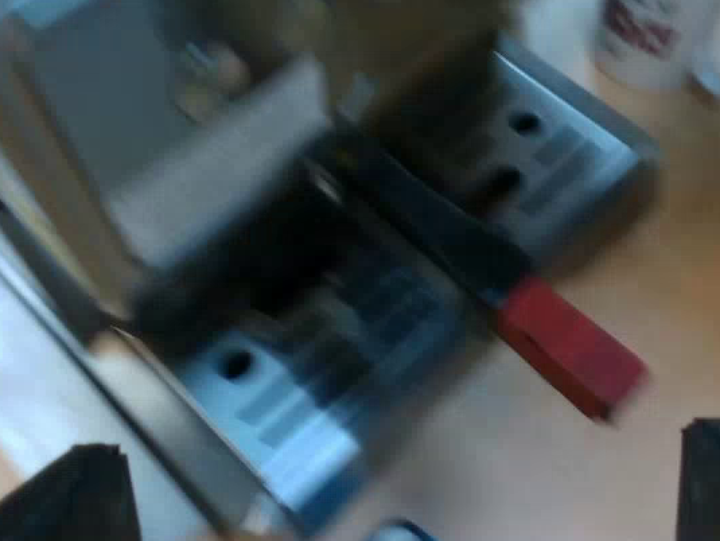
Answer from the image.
### Looking at this photo, is point (626, 129) or the handle at (561, 343) farther from where the picture was taken?
That would be point (626, 129).

### Which one is deeper in the image, point (123, 304) or point (513, 164)?
Point (513, 164) is the farther one.

### Is the distance from the camera to point (226, 533) greater than the distance to point (711, 522)? (Y/N)
Y.

### Which is nearer to us in this shot, point (556, 112) or point (446, 34)?
Point (446, 34), by the look of it.

### Straight-line distance, point (513, 164) to the handle at (561, 343) in m? Roughly is fine.
I'd say 0.23 m.

### Between point (446, 34) and point (711, 522), what's the distance in m? Roughly is fine.
I get 0.19 m.

